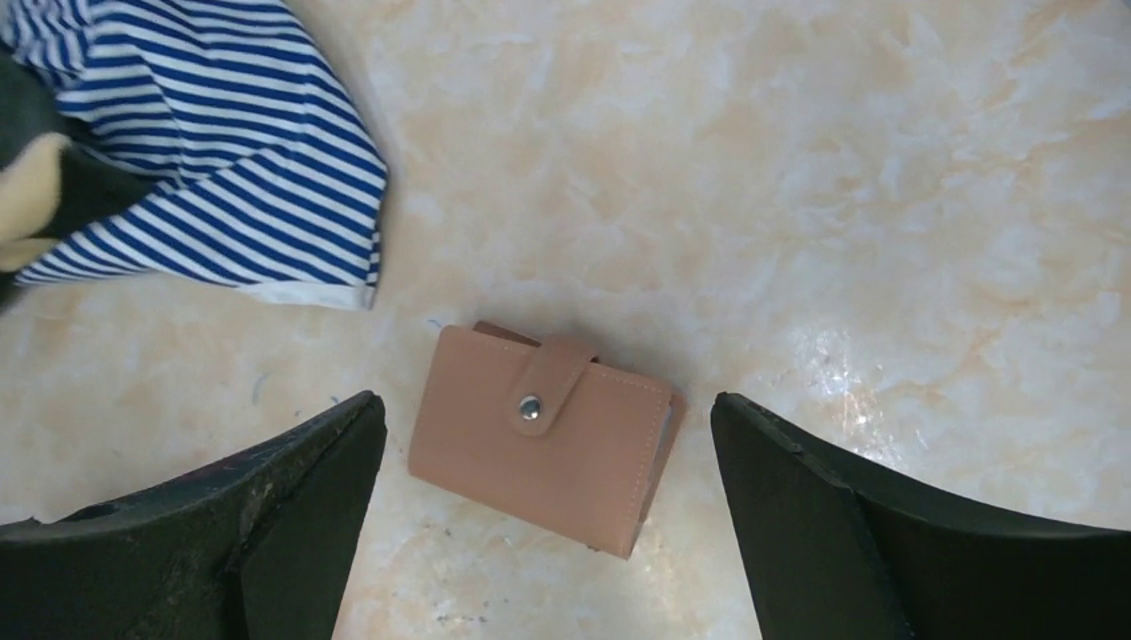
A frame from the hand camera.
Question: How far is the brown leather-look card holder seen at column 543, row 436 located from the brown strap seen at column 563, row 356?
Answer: 0.035 meters

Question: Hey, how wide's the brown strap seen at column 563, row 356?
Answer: 0.021 meters

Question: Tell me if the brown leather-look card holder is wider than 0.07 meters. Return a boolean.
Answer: true

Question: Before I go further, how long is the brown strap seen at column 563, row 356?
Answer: 0.045 meters

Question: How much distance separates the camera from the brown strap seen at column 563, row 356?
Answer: 0.244 meters

